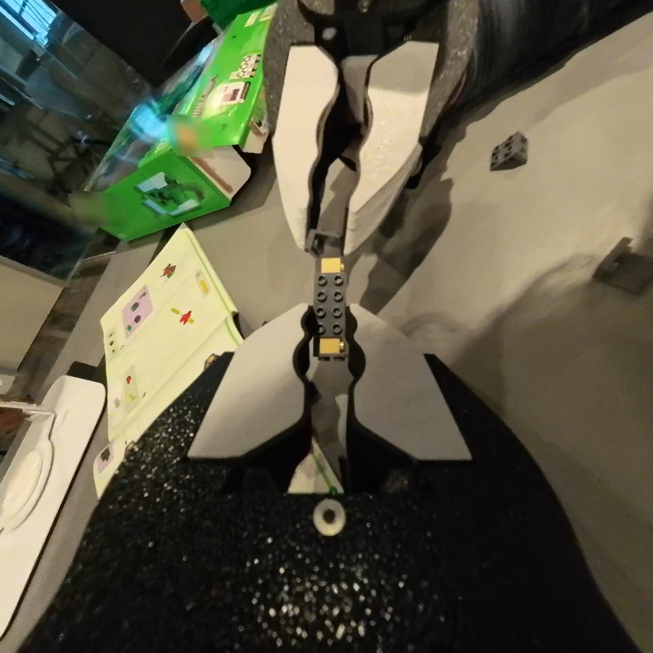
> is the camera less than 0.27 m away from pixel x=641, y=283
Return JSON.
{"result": true}
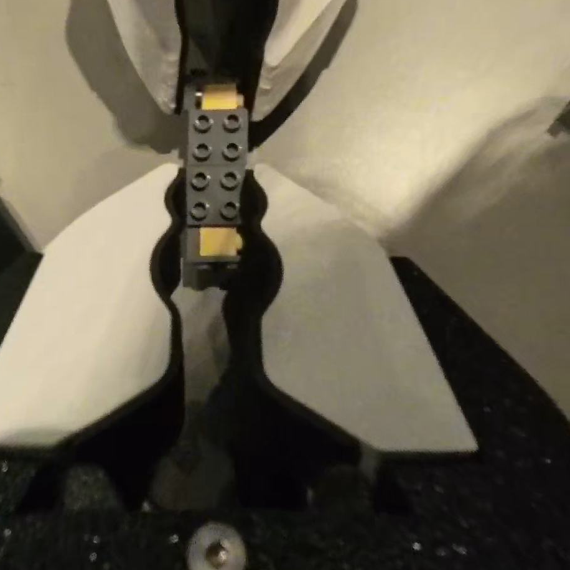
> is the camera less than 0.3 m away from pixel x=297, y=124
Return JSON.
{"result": true}
